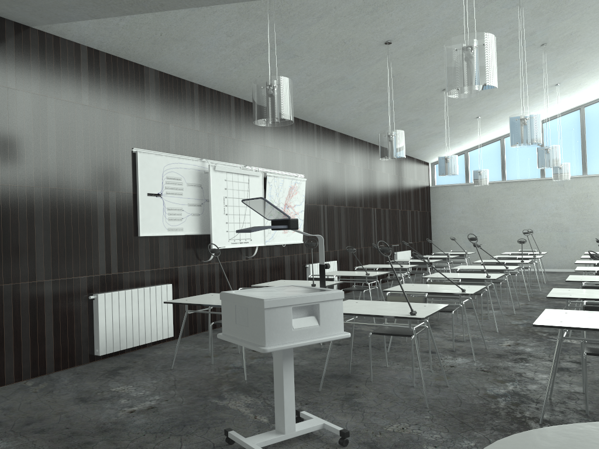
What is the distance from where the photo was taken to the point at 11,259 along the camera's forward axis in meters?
4.59

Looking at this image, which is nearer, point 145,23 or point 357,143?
point 145,23

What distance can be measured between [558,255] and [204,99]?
11111 mm

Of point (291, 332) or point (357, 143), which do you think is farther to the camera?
point (357, 143)

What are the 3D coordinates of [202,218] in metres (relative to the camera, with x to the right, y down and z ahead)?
(-1.25, -0.08, 6.72)

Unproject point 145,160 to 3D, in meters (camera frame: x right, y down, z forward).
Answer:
(-1.76, -0.73, 5.93)

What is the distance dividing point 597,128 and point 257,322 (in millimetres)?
13930

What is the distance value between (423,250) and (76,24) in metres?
11.7

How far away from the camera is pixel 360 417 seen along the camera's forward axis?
141 inches

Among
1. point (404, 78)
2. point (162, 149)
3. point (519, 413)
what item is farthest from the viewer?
point (404, 78)

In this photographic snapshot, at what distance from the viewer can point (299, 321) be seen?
2.92m

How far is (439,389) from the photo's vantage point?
13.5 feet

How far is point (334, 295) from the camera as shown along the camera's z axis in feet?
9.96

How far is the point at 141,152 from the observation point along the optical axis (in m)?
5.89

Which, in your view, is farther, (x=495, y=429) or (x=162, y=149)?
(x=162, y=149)

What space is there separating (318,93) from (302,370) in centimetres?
490

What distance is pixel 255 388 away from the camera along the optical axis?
428cm

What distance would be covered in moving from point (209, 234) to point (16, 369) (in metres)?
2.88

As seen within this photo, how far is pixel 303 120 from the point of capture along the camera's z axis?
9.21 m

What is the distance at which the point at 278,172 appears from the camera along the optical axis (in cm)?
842

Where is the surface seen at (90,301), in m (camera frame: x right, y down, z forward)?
(-2.12, 0.79, 5.28)

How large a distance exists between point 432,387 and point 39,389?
330cm

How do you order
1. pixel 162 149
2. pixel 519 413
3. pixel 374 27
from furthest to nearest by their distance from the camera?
1. pixel 374 27
2. pixel 162 149
3. pixel 519 413
